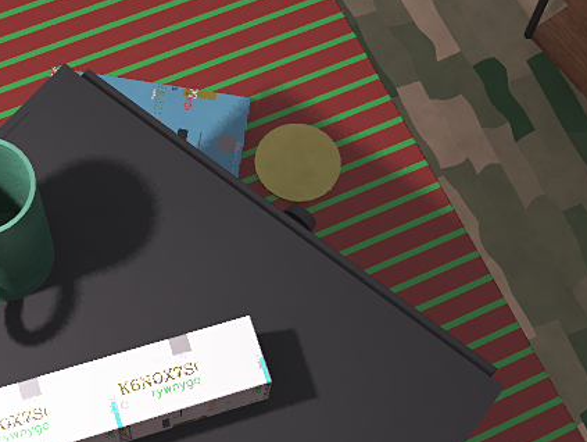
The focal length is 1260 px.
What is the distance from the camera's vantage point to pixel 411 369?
0.846m

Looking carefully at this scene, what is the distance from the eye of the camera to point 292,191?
1284mm

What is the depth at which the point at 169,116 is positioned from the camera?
1.295 metres

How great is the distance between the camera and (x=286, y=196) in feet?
4.202

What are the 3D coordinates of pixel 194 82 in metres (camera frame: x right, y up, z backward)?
(-0.104, 0.145, -1.330)

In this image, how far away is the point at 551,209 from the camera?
2.274 metres

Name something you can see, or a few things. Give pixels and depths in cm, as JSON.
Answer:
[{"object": "coaster", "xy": [297, 163], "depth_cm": 129.7}, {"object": "box", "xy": [110, 400], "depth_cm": 78.1}]

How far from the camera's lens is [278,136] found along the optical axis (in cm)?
130.7

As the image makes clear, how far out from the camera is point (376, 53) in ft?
7.799

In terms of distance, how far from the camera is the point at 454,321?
4.083 ft
